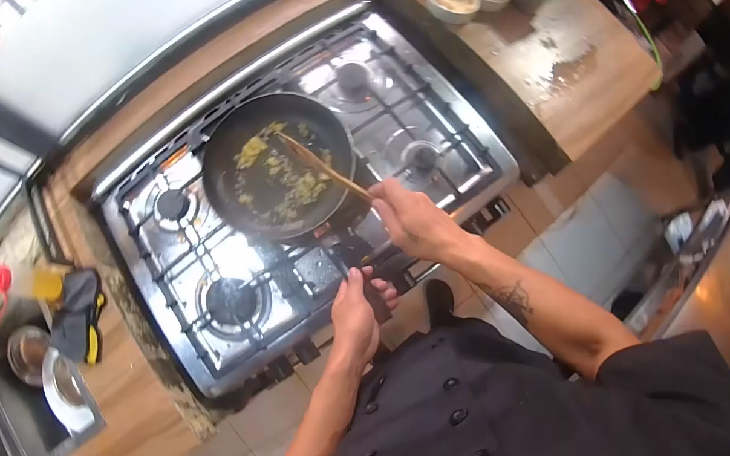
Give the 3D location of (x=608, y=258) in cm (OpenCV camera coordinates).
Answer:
(115.5, 12.9, 148.0)

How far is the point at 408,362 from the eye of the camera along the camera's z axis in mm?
485

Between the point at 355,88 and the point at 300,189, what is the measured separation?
0.906 ft

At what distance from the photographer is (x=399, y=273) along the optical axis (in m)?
0.760

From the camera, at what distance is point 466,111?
0.738m

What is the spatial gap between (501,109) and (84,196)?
1.000m

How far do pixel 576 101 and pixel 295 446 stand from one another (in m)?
0.861

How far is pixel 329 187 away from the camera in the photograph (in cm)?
68.3

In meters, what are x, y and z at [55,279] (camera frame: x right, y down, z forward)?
(-0.682, 0.106, 0.608)

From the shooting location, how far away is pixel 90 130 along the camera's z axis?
663mm

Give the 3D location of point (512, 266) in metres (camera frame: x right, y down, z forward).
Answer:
(0.188, 0.047, 0.446)

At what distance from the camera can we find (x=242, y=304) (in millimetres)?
673

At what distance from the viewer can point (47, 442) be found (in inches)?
25.09

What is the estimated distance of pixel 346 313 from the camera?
509 mm

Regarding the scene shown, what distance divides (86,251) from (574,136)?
3.518ft

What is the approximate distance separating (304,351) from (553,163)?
0.658 m

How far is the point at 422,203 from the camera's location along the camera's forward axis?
1.709ft

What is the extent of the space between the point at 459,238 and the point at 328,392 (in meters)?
0.269
